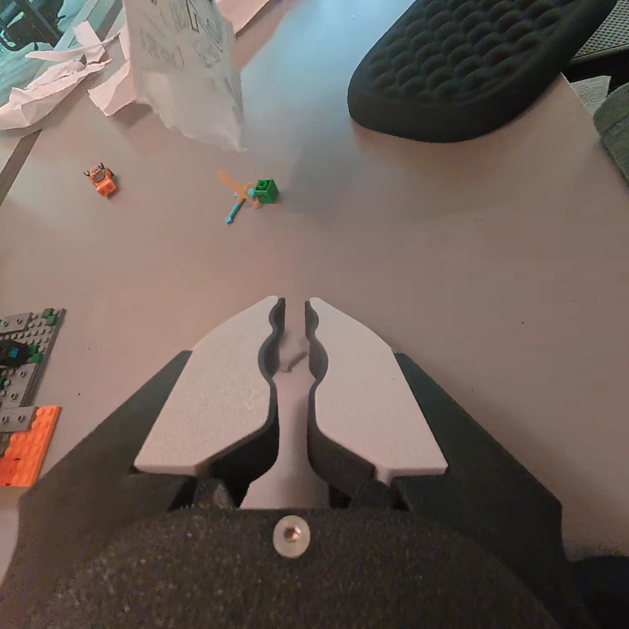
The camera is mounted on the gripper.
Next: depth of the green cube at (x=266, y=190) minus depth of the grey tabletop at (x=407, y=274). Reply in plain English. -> Subtracting the depth of the grey tabletop at (x=407, y=274) from that of the green cube at (x=266, y=190) gives 1.8 in.
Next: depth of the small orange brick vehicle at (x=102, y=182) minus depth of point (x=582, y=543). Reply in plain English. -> Subtracting the depth of point (x=582, y=543) from that of the small orange brick vehicle at (x=102, y=182) gives 7.6 in.
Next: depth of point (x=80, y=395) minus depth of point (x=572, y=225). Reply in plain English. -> Subtracting the depth of point (x=572, y=225) from that of point (x=80, y=395) gives 1.6 in.
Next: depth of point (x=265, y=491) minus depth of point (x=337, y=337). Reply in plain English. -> Subtracting the depth of point (x=337, y=337) from that of point (x=265, y=491) gives 1.6 in.
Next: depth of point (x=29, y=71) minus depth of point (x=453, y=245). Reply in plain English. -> Subtracting the depth of point (x=453, y=245) from that of point (x=29, y=71) gives 126.0 in.
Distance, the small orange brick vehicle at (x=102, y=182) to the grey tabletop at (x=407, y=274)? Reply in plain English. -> The 3D distance between the small orange brick vehicle at (x=102, y=182) and the grey tabletop at (x=407, y=274) comes to 12.2 in.
